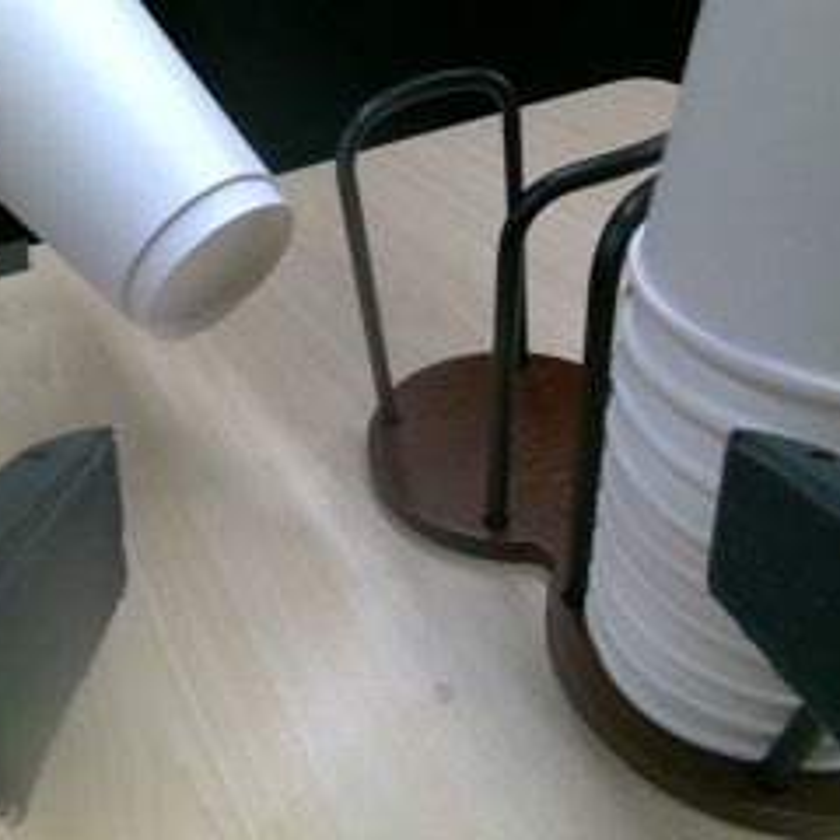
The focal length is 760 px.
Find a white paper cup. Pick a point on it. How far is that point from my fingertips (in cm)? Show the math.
Where the fingertips would meet: pixel (408, 463), depth ≈ 11.2 cm
White paper cup: pixel (117, 159), depth ≈ 21.7 cm
Forward = object depth - fingertip depth = 21.7 - 11.2 = 10.5 cm
Right of the fingertips ≈ -7.5 cm
Down from the fingertips ≈ -8.1 cm
Straight-line distance = sqrt(forward^2 + right^2 + down^2) = sqrt(10.5^2 + (-7.5)^2 + (-8.1)^2) = 15.2 cm
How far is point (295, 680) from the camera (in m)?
0.226
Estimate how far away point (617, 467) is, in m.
0.172
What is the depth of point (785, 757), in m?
0.168
